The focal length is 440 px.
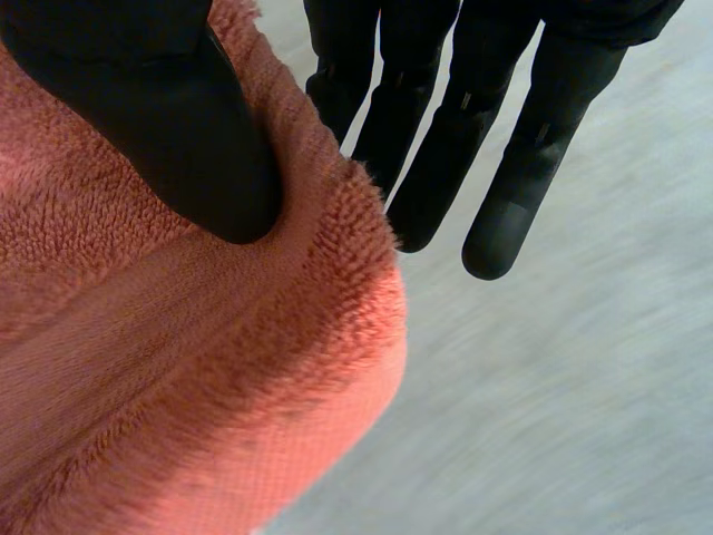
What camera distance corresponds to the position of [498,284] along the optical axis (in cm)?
48.5

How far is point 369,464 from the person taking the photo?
1.705 ft

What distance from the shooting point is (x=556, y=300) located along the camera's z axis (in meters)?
0.47

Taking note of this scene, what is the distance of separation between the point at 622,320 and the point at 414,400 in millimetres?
239

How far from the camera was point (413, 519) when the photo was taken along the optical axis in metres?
0.51

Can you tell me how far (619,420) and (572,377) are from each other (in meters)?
0.07

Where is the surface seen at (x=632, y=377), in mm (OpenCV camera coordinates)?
(297, 121, 462)

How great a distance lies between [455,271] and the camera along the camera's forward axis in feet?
1.62

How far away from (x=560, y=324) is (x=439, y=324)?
0.425ft

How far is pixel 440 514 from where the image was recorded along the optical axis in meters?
0.51

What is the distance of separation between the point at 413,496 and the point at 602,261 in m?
0.34

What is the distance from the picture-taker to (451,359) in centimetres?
49.7

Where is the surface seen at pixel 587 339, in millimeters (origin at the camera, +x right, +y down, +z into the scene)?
(253, 81, 469)

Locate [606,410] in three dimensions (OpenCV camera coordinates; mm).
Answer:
(274, 158, 469)

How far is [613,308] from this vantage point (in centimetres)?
46.3

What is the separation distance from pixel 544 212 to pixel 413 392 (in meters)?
0.25

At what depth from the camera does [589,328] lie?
468 millimetres

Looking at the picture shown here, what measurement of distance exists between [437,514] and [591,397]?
0.22 meters
